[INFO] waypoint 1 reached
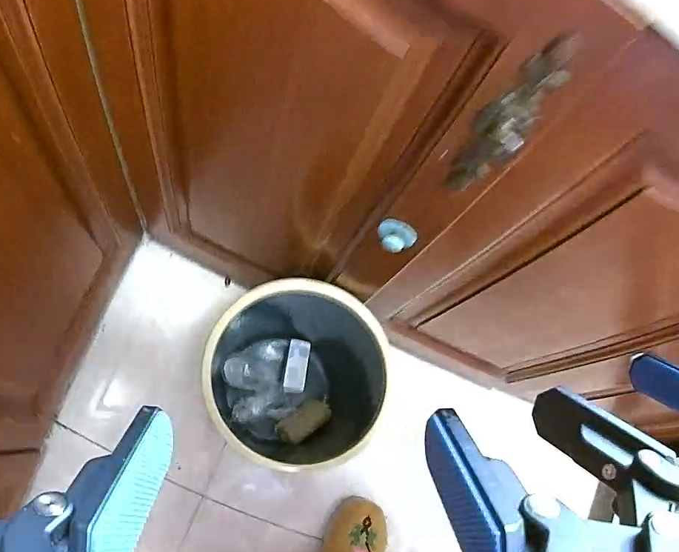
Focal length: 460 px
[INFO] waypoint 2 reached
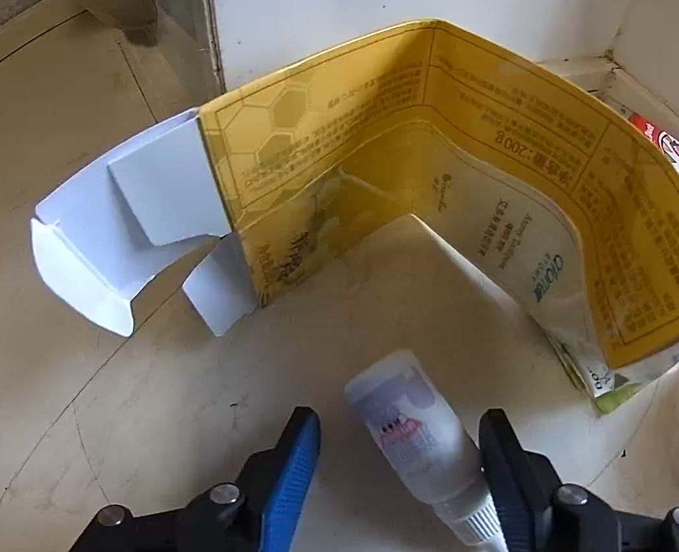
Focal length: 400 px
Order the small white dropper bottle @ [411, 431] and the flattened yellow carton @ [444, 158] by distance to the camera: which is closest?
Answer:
the small white dropper bottle
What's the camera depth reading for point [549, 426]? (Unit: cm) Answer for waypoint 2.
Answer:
11.8 cm
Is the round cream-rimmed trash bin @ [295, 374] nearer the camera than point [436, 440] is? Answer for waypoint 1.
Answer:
no
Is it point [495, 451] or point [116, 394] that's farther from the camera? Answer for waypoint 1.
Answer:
point [495, 451]
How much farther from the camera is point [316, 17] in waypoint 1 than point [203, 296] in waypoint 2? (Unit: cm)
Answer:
12.7 cm
